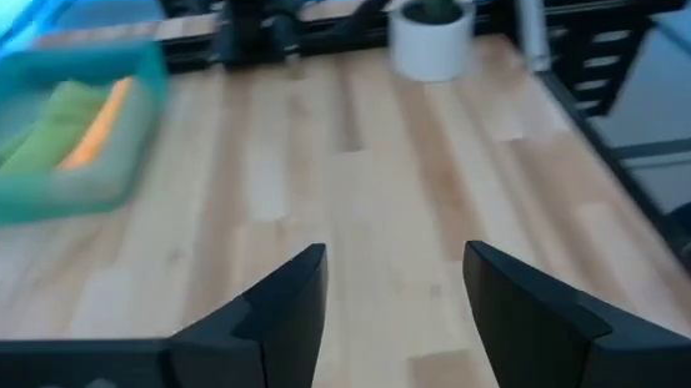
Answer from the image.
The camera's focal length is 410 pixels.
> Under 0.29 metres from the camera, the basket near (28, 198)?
no
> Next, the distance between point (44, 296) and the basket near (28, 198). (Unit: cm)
10.0 centimetres
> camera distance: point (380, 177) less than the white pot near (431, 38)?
yes
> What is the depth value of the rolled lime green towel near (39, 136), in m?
0.448 metres
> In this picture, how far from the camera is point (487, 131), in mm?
442 millimetres
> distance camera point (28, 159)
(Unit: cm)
42.5 centimetres
